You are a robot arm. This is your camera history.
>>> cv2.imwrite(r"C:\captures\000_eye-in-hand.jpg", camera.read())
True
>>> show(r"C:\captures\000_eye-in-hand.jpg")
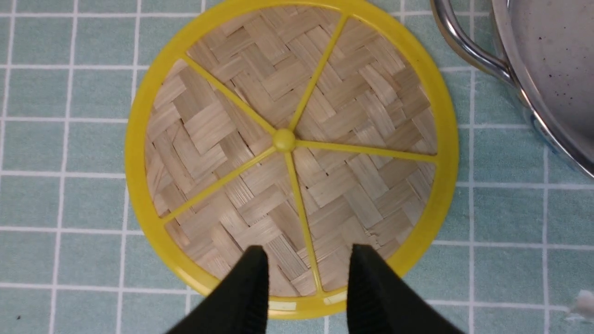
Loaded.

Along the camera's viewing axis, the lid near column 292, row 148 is 26.2 centimetres out.
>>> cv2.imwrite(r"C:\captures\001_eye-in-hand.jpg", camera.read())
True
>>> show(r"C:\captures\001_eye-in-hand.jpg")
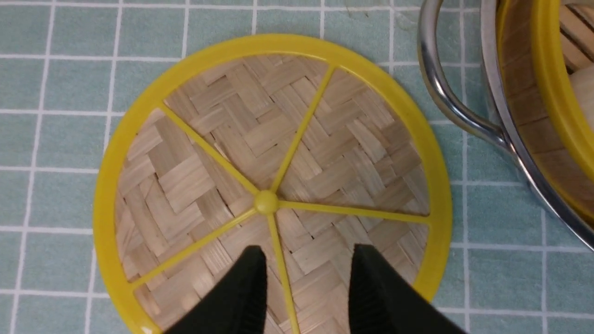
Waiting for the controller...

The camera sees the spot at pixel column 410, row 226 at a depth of 25.4 centimetres.
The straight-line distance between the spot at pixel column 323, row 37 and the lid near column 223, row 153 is 10.8 centimetres.
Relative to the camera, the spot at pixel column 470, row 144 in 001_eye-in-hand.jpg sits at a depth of 27.5 centimetres.
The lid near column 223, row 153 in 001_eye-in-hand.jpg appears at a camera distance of 25.7 centimetres.
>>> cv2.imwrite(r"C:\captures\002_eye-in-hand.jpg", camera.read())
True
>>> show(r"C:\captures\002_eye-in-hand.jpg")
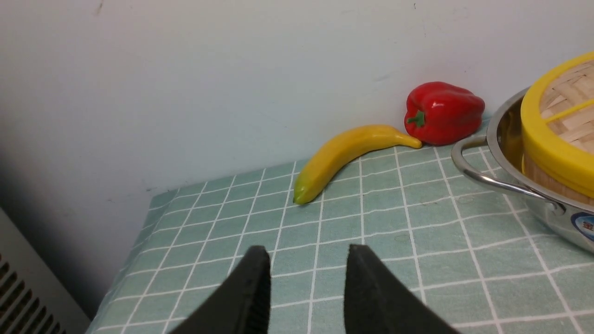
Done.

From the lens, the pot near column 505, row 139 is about 39.7 centimetres away.
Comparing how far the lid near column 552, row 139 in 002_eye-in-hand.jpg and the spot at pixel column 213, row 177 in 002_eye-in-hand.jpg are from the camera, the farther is the spot at pixel column 213, row 177 in 002_eye-in-hand.jpg.
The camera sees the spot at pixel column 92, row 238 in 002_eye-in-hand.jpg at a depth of 70.6 centimetres.
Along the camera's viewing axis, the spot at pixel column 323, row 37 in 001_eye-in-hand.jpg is 28.9 centimetres out.
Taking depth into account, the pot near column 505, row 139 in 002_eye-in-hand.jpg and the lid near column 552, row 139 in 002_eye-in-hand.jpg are 7.7 centimetres apart.
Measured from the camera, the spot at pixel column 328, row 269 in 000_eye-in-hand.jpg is 27.2 centimetres away.
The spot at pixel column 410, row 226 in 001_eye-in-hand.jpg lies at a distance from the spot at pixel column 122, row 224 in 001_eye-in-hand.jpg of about 17.8 centimetres.
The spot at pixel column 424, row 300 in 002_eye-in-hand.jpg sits 33.4 centimetres from the camera.
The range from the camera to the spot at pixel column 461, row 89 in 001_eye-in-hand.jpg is 28.2 centimetres.
